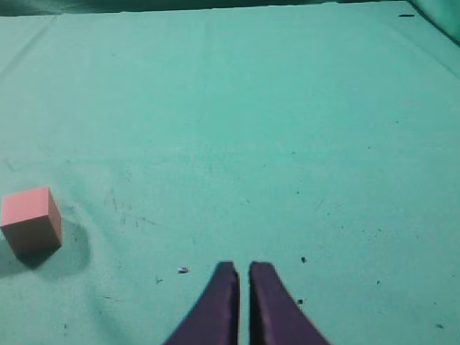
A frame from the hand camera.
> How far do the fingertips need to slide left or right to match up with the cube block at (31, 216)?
13.6 centimeters to the left
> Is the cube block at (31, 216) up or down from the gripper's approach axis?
down
